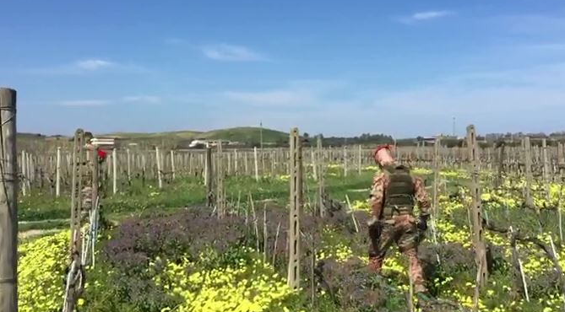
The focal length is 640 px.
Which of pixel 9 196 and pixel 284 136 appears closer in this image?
pixel 9 196

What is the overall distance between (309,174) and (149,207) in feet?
43.3

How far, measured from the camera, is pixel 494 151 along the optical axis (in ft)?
109

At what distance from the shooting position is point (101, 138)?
594 inches

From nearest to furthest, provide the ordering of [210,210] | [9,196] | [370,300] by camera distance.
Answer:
[9,196], [370,300], [210,210]

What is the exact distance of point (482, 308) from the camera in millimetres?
7602

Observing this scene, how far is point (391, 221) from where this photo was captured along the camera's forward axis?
880 centimetres

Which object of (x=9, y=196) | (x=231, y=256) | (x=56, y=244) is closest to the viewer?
(x=9, y=196)

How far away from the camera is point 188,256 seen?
10.4m

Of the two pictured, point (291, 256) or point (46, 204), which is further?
point (46, 204)

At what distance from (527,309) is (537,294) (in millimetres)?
562

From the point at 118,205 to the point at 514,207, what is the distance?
12056 mm

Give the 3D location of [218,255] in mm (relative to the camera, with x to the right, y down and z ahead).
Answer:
(-1008, 1572, 9983)

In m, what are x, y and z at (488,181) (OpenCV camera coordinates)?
(7.14, 0.89, 22.04)

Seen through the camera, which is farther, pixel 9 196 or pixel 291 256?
pixel 291 256

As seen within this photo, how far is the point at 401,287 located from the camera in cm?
842

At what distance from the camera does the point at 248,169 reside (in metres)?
36.7

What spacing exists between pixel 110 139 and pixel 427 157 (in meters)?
33.0

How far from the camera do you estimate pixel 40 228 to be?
1662cm

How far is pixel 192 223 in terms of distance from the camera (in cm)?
1181

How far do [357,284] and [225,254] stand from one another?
2.73m

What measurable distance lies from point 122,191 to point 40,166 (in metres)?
4.37

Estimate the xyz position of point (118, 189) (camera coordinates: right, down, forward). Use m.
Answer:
(-6.47, 1.32, 25.09)
